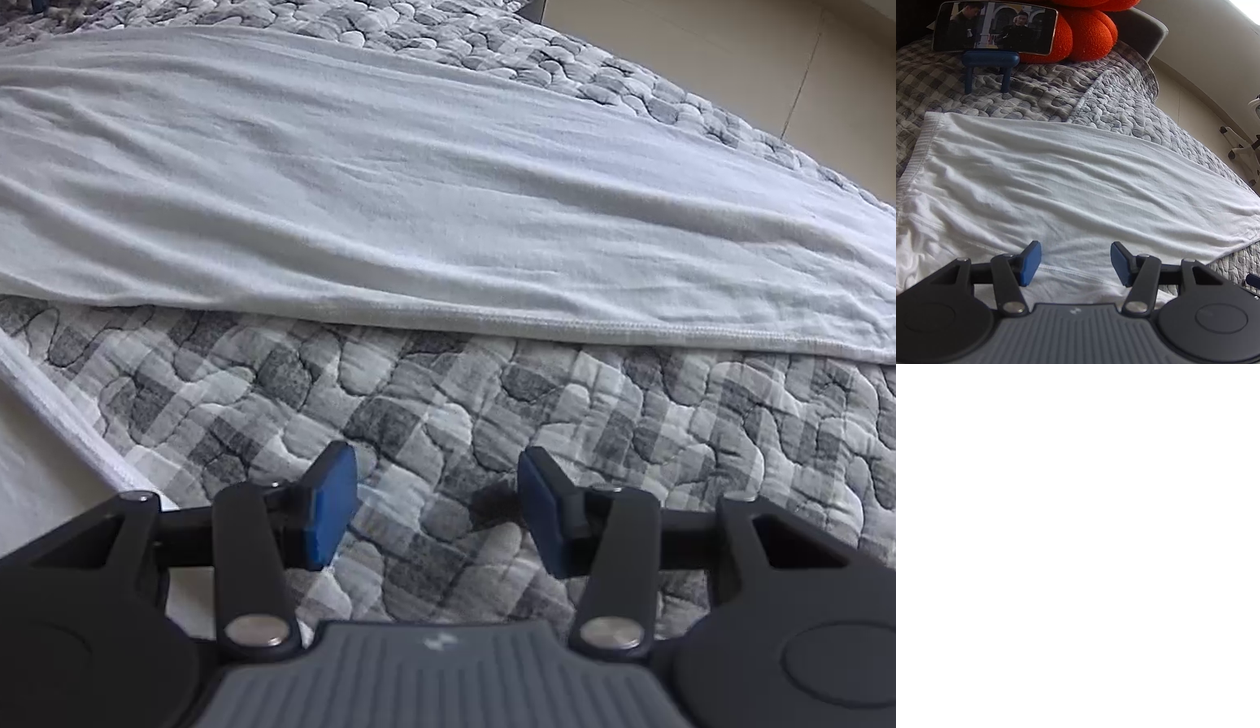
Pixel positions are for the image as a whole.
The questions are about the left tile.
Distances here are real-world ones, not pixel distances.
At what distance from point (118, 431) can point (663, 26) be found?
1.35 meters

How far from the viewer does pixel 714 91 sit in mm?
1011

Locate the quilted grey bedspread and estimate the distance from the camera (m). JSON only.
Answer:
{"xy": [635, 423], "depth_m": 0.186}

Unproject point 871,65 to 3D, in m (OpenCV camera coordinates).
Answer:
(1.197, -0.798, 1.224)

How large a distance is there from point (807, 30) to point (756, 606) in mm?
1785

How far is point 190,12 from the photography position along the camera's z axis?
27.5cm

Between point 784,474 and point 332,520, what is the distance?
15.3 centimetres

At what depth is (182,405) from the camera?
0.576ft

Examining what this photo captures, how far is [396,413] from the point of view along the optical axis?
0.597ft

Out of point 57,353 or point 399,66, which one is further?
point 399,66

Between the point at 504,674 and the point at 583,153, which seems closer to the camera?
the point at 504,674

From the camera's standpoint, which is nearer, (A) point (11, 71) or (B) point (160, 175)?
(B) point (160, 175)

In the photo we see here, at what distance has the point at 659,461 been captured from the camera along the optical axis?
18.0 cm

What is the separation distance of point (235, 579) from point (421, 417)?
0.12 m

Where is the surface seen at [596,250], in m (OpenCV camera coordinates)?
(0.055, -0.041, 0.216)

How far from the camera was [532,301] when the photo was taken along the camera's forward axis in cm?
20.0

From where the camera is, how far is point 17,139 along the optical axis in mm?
216

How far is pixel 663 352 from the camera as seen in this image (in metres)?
0.20
